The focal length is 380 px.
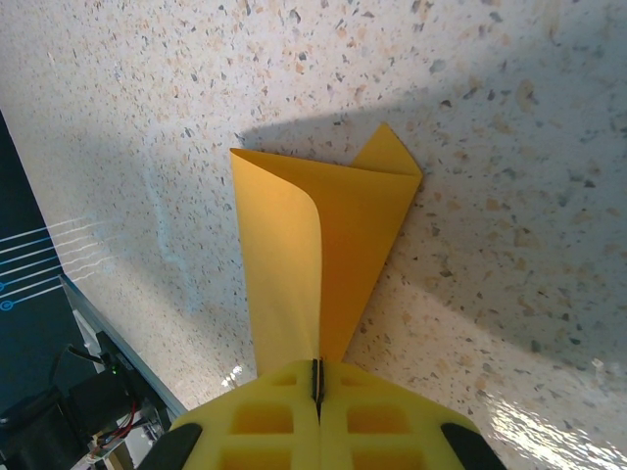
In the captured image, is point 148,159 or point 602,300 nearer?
point 602,300

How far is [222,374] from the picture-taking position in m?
0.250

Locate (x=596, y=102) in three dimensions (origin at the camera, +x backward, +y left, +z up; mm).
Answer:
(-66, -49, 24)

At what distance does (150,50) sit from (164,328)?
0.218 m

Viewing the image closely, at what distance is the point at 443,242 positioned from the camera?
98 mm

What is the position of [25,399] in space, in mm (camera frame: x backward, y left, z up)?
(-405, 308, -172)

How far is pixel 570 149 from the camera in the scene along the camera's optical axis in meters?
0.071

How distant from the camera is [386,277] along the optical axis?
11.6cm

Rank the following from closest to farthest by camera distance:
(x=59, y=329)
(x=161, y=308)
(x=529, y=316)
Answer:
(x=529, y=316) < (x=161, y=308) < (x=59, y=329)

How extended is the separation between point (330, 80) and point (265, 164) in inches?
1.36

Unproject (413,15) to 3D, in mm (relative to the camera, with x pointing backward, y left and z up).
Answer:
(-83, -22, 49)

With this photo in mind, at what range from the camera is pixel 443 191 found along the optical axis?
93 millimetres

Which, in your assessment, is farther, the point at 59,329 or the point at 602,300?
the point at 59,329

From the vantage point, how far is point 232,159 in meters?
0.140

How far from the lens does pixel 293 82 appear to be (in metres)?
0.116

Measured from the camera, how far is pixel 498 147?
80 millimetres

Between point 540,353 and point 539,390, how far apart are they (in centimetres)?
1.1

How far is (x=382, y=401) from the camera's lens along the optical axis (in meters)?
0.071

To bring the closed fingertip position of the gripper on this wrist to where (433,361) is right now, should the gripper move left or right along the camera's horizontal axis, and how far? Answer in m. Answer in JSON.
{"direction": "right", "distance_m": 0.034}

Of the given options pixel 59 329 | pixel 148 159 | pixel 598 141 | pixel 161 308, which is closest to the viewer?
pixel 598 141

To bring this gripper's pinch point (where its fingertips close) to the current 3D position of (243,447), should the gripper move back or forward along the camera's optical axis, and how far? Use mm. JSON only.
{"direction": "back", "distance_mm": 35}

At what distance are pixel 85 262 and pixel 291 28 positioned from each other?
45.3cm

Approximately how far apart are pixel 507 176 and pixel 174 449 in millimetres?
80

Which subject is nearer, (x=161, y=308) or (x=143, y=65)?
(x=143, y=65)

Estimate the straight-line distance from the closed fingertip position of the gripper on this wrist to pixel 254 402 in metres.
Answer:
0.026

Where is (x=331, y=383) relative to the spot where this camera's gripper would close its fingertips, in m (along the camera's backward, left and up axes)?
(0.015, -0.002, 0.005)

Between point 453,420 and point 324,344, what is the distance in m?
0.070
